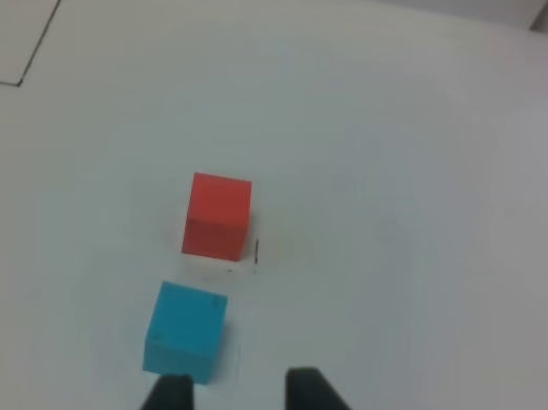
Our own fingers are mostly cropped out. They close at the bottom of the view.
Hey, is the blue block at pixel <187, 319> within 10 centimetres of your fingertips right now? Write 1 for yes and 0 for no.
0
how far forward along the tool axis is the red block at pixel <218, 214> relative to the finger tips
Still 28.3 centimetres.
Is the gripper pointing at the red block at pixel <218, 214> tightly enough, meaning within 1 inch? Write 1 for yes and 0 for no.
0
